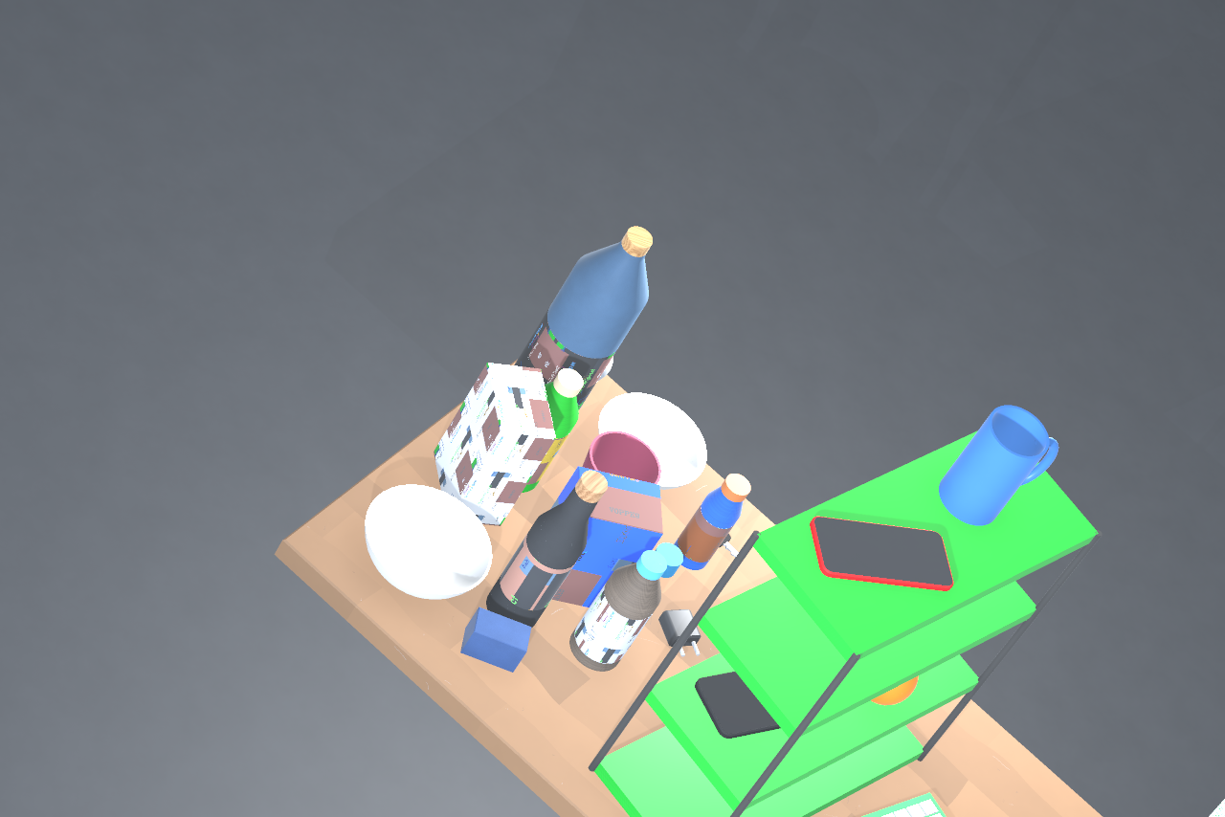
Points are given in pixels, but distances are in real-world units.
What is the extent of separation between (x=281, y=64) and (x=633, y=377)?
684 mm

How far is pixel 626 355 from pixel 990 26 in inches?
44.24

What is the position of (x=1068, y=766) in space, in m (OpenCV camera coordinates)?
(0.628, 0.494, 5.934)

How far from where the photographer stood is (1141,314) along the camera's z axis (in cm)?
659.4

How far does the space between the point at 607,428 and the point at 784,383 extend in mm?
1359

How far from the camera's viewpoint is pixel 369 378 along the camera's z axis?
19.241 feet

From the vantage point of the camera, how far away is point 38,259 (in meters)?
5.758

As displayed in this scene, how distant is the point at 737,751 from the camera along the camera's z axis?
444.0 centimetres

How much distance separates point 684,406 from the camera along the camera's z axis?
607.4 cm

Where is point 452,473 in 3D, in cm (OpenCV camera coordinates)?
(-17.5, 7.0, 468.8)

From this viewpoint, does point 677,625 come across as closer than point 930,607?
No

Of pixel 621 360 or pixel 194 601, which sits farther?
pixel 621 360

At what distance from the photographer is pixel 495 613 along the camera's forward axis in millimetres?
4577

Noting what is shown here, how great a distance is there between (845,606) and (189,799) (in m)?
1.328

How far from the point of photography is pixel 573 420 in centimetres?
468.6

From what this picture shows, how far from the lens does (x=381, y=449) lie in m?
5.792

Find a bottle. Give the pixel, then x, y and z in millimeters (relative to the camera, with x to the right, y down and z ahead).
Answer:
[591, 312], at (-22, -104, 4656)

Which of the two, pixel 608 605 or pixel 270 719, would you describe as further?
pixel 270 719
